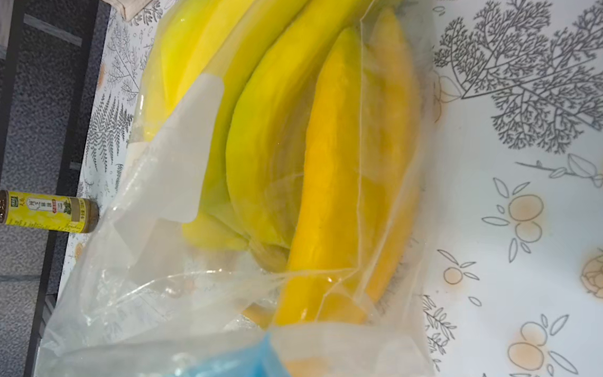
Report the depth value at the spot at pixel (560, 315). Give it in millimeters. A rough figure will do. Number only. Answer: 158
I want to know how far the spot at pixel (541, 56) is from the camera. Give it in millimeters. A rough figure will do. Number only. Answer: 181
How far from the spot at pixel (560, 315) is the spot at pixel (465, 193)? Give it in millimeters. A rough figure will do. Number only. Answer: 63
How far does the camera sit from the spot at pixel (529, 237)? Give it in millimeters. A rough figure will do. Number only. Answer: 170
